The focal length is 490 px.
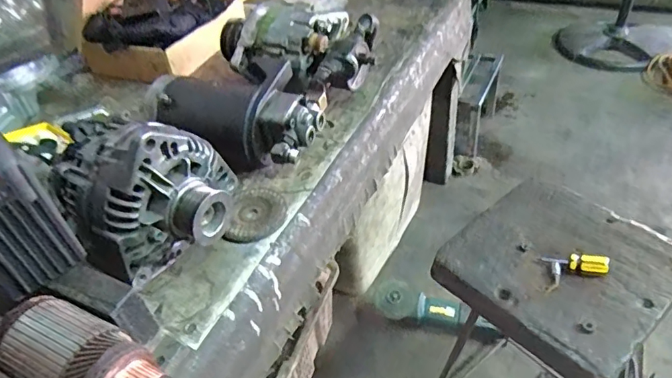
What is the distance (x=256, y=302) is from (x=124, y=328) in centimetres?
15.8

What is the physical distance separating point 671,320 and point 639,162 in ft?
2.149

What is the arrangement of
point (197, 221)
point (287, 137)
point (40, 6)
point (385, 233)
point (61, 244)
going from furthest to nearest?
1. point (385, 233)
2. point (287, 137)
3. point (197, 221)
4. point (61, 244)
5. point (40, 6)

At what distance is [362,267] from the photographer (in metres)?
1.115

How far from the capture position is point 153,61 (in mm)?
891

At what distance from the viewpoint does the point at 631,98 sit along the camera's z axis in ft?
5.611

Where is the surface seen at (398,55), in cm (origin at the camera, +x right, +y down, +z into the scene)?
(11.9, -25.5, 92.8)

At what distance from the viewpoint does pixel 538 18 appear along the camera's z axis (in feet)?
7.384

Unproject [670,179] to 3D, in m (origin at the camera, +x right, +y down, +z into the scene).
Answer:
(1.011, -0.029, 1.476)

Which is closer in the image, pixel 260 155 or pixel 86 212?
pixel 86 212

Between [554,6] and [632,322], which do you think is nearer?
[632,322]

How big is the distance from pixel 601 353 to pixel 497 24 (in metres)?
1.967

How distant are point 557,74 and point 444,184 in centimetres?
79.0

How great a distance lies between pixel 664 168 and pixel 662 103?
30.0 centimetres

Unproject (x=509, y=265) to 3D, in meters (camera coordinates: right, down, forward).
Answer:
(0.227, 0.100, 0.638)

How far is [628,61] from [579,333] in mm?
1707

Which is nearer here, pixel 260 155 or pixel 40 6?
pixel 40 6

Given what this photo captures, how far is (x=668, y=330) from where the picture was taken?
1055 mm

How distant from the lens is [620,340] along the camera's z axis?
542mm

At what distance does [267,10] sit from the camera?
0.771 meters

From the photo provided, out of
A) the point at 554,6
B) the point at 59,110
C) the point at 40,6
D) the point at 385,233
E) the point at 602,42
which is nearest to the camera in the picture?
the point at 40,6

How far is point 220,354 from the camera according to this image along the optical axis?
0.521 m

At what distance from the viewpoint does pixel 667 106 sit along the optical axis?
165.8cm
